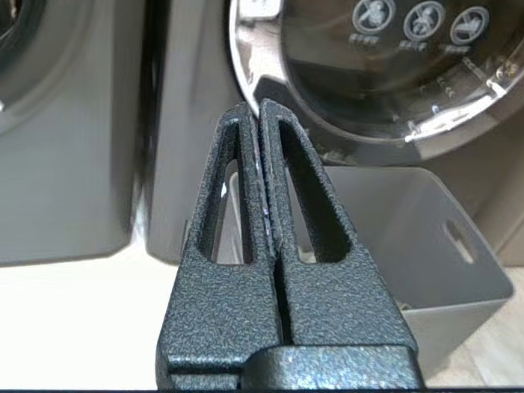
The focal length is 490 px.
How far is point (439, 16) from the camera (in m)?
0.686
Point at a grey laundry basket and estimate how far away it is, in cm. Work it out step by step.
Location: (448, 282)
Edges: (390, 168), (470, 334)
Size in the image = √((470 - 390)² + (334 - 168)²) = 184 px
Physical size ≈ 28.0 cm
Distance from the camera = focal length · physical size / size in the image = 490 · 28.0 / 184 = 74.6 cm
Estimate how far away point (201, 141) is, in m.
0.775
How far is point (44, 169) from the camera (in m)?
0.796
